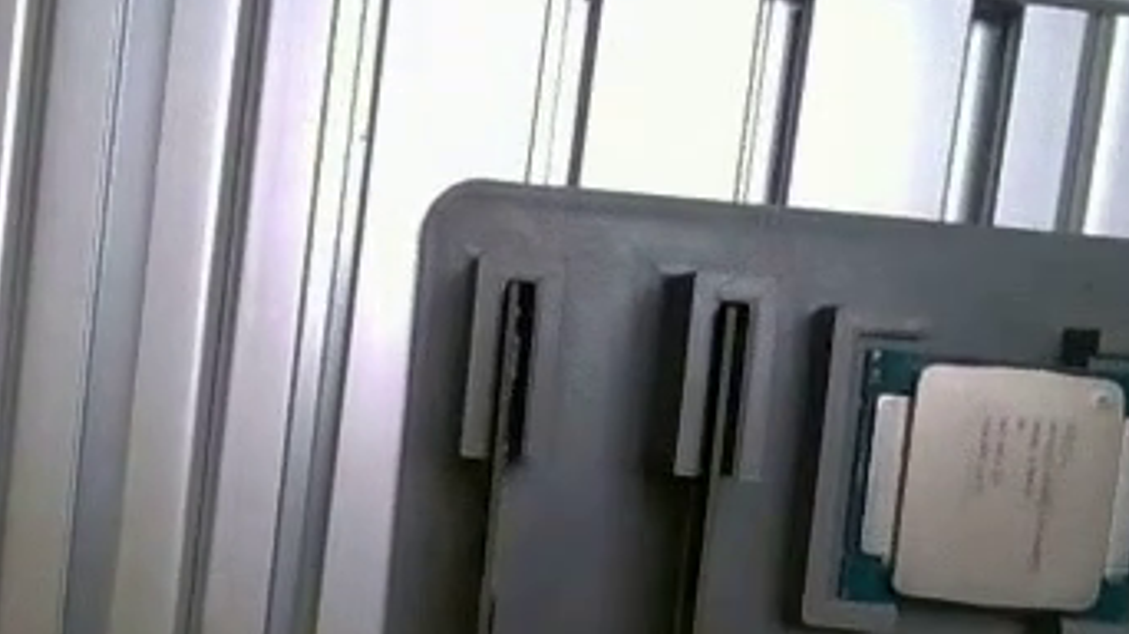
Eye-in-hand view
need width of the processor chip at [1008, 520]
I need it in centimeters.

3.9cm.

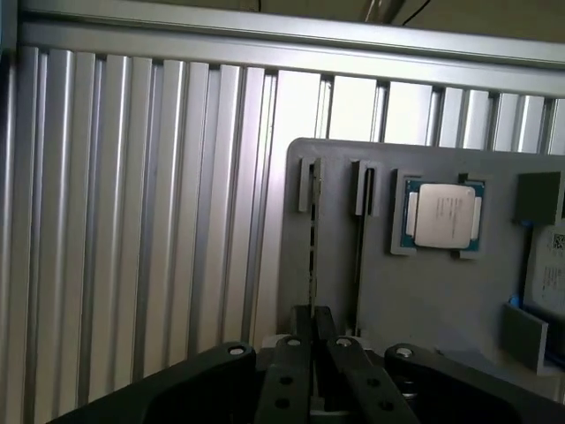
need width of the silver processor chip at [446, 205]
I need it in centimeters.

3.9cm.

